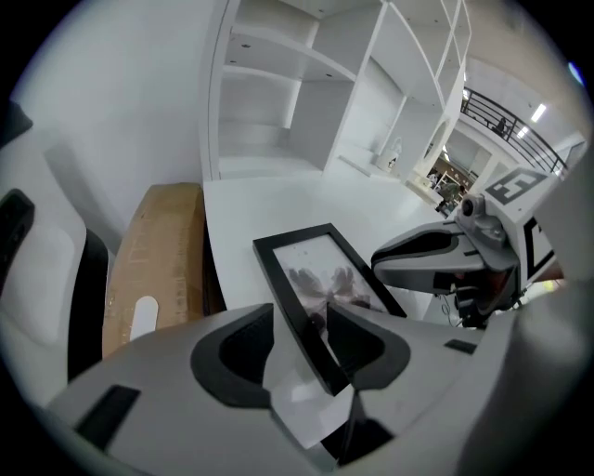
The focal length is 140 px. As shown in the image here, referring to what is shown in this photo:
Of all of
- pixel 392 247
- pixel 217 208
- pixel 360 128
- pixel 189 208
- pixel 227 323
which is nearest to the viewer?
pixel 227 323

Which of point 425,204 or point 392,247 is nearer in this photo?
point 392,247

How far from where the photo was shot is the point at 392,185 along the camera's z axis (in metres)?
0.582

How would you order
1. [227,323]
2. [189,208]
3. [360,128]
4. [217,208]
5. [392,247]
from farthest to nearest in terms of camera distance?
[360,128], [189,208], [217,208], [392,247], [227,323]

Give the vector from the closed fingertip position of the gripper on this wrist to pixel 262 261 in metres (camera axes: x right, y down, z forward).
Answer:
(-0.045, -0.030, 0.023)

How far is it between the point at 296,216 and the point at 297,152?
0.321m

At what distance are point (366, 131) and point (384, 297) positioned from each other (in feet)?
2.730

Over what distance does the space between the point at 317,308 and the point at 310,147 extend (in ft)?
1.342

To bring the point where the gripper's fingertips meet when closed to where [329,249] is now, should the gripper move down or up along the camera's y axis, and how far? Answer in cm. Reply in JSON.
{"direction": "up", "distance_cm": 3.9}

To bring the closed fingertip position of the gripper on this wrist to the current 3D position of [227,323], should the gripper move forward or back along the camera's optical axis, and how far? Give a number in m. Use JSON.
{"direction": "back", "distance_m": 0.038}

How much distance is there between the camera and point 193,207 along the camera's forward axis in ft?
0.910

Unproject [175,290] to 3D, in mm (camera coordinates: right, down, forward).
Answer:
(-186, 79, 161)

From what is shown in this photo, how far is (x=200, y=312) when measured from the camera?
0.181 m

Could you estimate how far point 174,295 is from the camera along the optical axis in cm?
15.6

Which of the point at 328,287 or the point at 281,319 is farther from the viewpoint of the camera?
the point at 328,287

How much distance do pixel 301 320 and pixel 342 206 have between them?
0.754ft

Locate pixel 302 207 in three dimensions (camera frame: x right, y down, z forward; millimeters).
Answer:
(4, -51, 234)

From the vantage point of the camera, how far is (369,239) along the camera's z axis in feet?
0.742

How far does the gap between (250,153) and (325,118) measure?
0.705 ft

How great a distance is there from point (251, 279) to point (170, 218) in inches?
10.36

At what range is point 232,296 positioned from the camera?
11.4 centimetres

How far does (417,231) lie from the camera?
5.53 inches

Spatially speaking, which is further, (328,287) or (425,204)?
(425,204)

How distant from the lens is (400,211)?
374mm

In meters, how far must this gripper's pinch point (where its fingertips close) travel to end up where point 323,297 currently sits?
0.022

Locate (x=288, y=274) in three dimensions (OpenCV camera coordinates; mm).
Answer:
(-12, 36, 133)

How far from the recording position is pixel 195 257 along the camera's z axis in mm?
225
